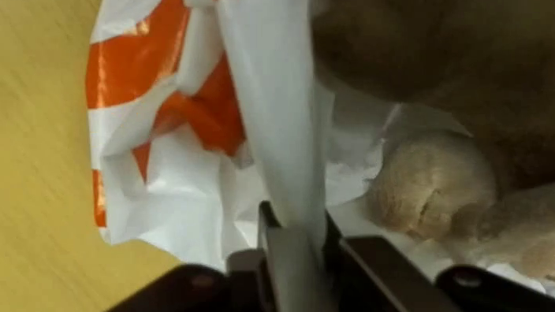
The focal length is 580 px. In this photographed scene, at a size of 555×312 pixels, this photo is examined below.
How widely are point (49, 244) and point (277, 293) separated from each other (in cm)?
21.0

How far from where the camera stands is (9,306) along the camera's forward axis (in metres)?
0.301

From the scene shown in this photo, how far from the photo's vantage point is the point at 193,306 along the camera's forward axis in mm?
108

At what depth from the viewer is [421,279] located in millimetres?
123

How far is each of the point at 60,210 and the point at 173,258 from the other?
2.74 inches

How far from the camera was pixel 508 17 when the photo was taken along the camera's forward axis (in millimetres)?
160

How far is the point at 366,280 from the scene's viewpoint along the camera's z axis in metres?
0.132

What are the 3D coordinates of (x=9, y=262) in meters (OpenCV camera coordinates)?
(-0.139, 0.056, 0.283)

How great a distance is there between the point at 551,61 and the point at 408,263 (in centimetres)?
7.3

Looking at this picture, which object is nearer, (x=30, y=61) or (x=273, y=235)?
(x=273, y=235)

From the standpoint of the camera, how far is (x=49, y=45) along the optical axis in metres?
0.222

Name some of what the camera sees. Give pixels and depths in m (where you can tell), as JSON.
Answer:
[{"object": "bag", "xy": [273, 79]}, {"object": "toy", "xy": [534, 54], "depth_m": 0.165}]

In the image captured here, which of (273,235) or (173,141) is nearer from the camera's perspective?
(273,235)

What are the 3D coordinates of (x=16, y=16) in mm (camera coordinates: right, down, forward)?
(-100, -54, 211)

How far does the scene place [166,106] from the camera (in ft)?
0.639

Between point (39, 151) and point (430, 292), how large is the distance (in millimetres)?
193

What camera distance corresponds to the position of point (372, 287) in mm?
128
